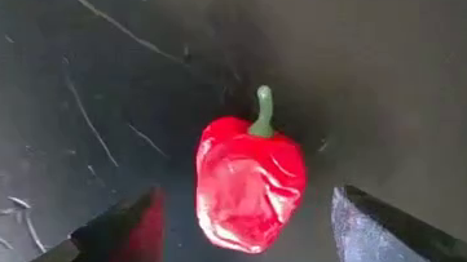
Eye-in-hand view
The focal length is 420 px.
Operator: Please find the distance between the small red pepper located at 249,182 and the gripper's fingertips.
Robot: approx 1.7 centimetres
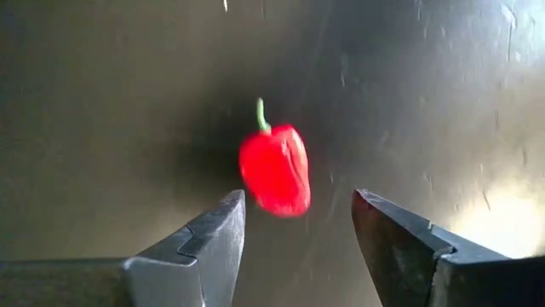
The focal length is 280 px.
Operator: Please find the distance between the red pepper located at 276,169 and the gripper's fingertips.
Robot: approx 1.7 centimetres
